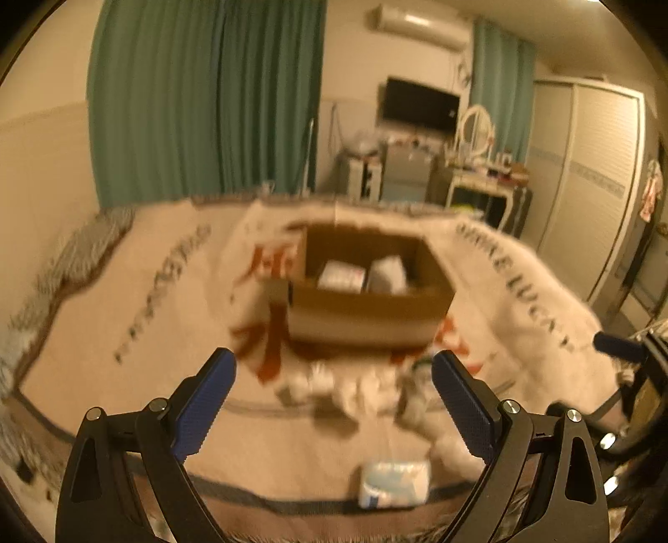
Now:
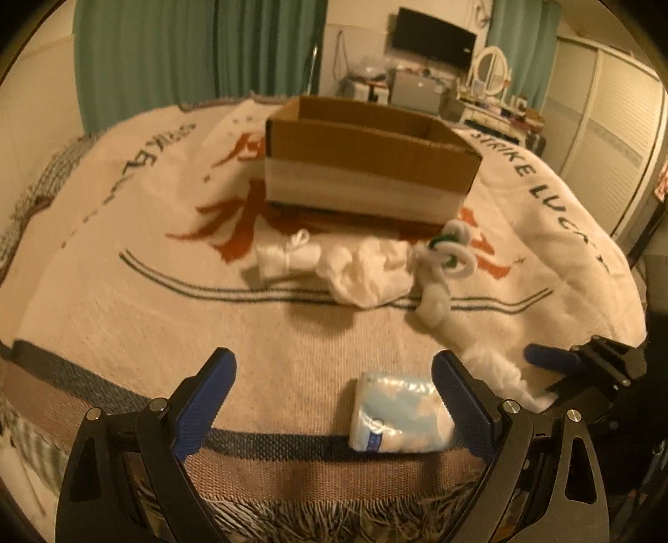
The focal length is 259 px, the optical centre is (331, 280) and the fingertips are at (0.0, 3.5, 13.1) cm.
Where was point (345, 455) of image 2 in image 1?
[356, 511]
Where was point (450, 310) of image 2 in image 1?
[426, 414]
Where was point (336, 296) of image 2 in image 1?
[346, 413]
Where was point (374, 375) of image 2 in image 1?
[373, 461]
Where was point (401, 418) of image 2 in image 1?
[390, 486]
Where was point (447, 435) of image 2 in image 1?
[421, 495]
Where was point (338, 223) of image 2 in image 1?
[344, 349]
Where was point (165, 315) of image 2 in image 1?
[224, 425]
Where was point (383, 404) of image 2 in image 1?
[378, 478]
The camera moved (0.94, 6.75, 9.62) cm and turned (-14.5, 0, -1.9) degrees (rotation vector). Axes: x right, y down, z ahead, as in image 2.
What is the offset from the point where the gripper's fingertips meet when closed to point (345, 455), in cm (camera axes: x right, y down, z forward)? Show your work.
Same point in image 1: (356, 511)
Lens distortion: too large to triangulate
Depth by eye ≈ 14.1 cm
Right of the camera ≈ 0.9 cm
Down from the camera ≈ 11.4 cm
From the fingertips = (right, down, depth) − fingertips = (0.9, 11.4, 14.1) − (0.0, 3.5, 13.1) = (0.9, 7.9, 1.0) cm
Would the fingertips close on that exact spot? no
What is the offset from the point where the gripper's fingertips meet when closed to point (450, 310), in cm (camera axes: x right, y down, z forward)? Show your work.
Same point in image 1: (426, 414)
Lens distortion: too large to triangulate
Depth by eye ≈ 19.9 cm
Right of the camera ≈ 10.0 cm
Down from the camera ≈ 2.5 cm
From the fingertips = (right, down, depth) − fingertips = (10.0, 2.5, 19.9) − (0.0, 3.5, 13.1) = (10.0, -1.0, 6.8) cm
Would the fingertips close on that exact spot? no
